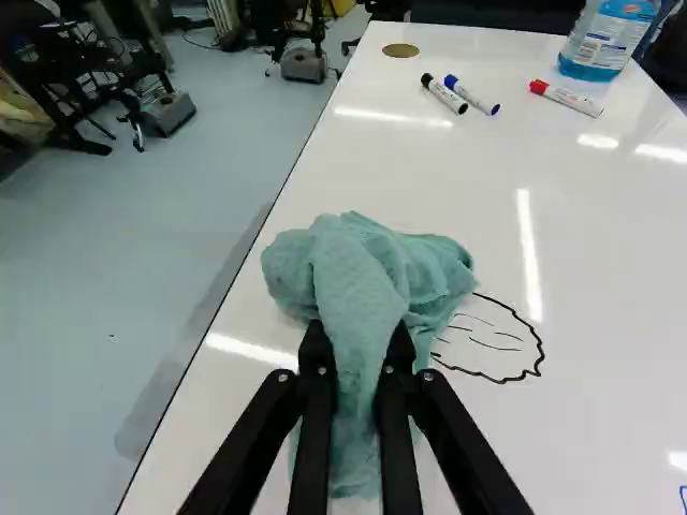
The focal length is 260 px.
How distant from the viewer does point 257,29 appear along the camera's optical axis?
8.330ft

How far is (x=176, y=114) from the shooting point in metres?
1.72

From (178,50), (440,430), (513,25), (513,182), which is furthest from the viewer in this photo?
(178,50)

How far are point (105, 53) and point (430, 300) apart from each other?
2.65m

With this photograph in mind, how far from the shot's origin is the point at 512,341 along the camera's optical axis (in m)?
0.21

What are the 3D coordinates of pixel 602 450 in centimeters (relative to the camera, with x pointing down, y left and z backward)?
(12.3, -16.7, -16.5)

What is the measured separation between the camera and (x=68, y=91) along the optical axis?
176.3cm

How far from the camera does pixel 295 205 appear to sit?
0.959 ft

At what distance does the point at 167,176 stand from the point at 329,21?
289.1cm

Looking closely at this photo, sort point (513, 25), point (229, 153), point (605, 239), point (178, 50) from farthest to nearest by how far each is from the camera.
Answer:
point (178, 50) → point (229, 153) → point (513, 25) → point (605, 239)

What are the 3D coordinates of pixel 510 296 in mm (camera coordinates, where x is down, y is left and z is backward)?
(26, -140, -228)

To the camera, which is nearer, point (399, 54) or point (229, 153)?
point (399, 54)

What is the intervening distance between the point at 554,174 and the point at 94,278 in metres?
1.65

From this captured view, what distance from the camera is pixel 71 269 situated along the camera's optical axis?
1163 millimetres

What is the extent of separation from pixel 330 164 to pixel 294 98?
210.6 cm

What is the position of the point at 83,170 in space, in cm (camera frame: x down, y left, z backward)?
(-60.9, 169.8, -156.3)

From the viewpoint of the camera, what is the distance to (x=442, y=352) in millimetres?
202

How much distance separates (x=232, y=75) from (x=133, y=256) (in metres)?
1.97

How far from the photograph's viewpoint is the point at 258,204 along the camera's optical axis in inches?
54.08

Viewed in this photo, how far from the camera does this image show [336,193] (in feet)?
0.99

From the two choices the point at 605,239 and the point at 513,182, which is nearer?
the point at 605,239

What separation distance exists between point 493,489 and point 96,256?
1.70 meters
